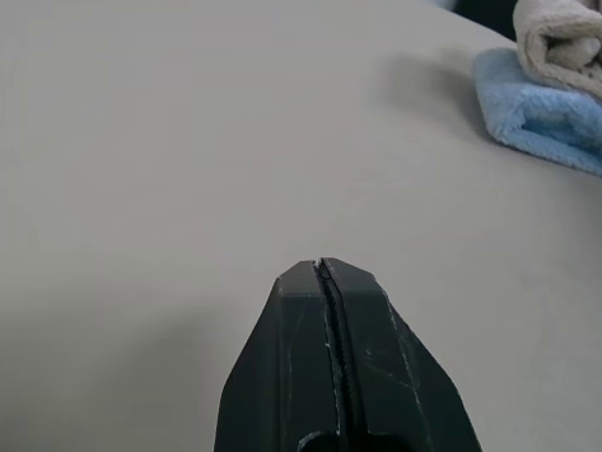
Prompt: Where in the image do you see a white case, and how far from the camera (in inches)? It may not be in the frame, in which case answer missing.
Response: missing

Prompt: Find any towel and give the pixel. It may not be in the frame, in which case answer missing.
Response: (589, 15)

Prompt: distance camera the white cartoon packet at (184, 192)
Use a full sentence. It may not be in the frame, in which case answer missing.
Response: missing

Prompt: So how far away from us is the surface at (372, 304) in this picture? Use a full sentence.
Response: From where the picture was taken, the surface at (372, 304) is about 2.9 in away.

